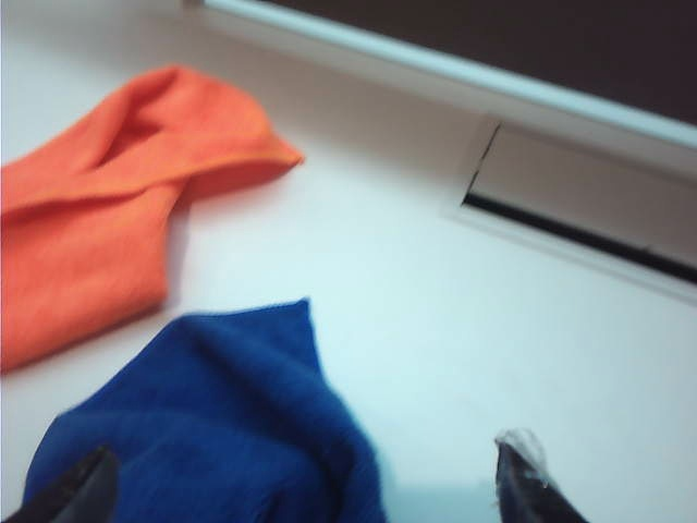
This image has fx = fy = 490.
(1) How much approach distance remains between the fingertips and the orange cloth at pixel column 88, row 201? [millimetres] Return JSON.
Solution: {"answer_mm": 208}
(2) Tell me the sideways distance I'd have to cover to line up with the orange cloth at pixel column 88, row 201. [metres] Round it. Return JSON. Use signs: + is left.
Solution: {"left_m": 0.16}
